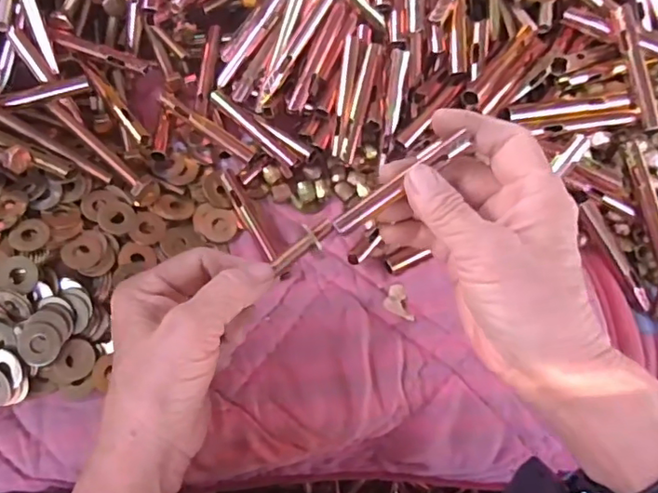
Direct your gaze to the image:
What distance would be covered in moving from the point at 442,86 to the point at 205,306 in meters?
0.24

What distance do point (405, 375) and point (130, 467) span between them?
181mm

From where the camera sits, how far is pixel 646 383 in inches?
10.40

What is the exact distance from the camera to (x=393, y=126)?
0.39 meters

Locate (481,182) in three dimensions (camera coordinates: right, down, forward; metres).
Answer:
(0.078, -0.033, 0.310)

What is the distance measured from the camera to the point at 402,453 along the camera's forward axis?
0.39 meters

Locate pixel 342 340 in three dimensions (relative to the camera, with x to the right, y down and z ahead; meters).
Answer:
(0.007, 0.060, 0.361)

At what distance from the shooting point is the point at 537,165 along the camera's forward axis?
293 millimetres

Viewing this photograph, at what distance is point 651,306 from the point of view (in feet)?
1.34

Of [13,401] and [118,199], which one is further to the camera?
[118,199]

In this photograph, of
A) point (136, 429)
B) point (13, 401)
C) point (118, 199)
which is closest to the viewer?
point (136, 429)

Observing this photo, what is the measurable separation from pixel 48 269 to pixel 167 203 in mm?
91

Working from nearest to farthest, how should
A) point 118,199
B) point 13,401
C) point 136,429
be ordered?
1. point 136,429
2. point 13,401
3. point 118,199

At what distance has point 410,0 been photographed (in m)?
0.38

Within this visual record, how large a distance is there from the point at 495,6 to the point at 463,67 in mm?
54

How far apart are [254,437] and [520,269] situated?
183 mm

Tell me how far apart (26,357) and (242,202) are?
16.7cm

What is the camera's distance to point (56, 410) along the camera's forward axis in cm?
31.3

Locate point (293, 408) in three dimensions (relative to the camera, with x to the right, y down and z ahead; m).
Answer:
(-0.022, 0.097, 0.339)

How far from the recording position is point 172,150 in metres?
0.40

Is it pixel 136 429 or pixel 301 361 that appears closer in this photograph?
pixel 136 429

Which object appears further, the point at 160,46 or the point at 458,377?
the point at 160,46

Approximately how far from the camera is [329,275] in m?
0.39
